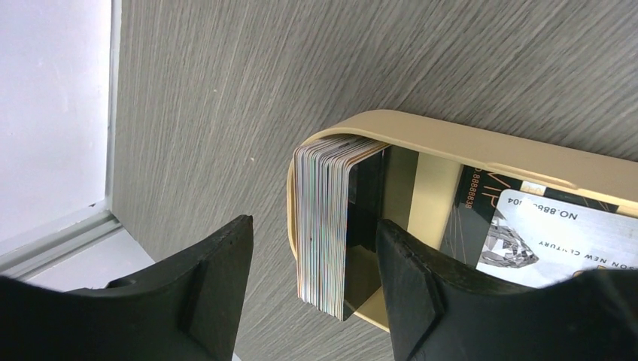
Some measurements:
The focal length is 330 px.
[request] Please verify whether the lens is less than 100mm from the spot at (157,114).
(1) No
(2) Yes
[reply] (1)
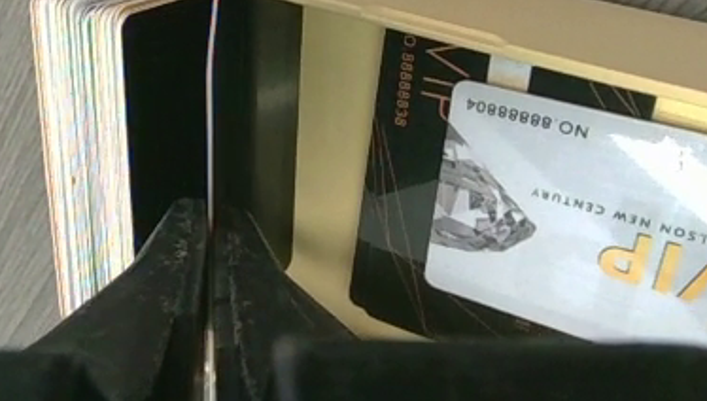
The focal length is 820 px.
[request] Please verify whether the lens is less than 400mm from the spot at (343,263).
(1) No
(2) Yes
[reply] (2)
